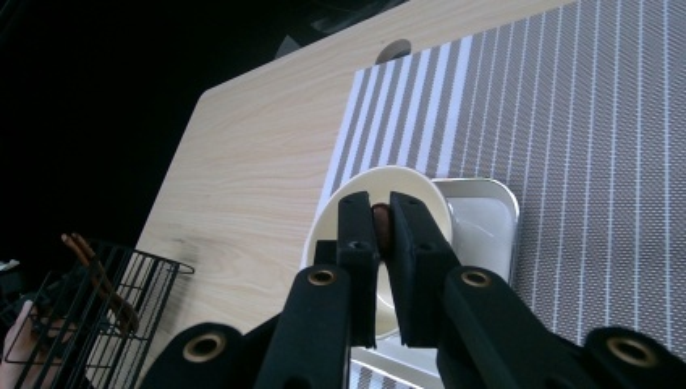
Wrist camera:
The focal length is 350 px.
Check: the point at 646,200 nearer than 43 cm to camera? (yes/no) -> yes
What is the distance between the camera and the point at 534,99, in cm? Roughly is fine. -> The depth is 28 cm.
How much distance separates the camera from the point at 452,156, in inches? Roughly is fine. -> Somewhere near 12 in.
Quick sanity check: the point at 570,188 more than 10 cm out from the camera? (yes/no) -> yes
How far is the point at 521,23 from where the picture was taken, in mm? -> The point at 521,23 sits about 313 mm away.
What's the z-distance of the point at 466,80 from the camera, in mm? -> Around 328 mm.
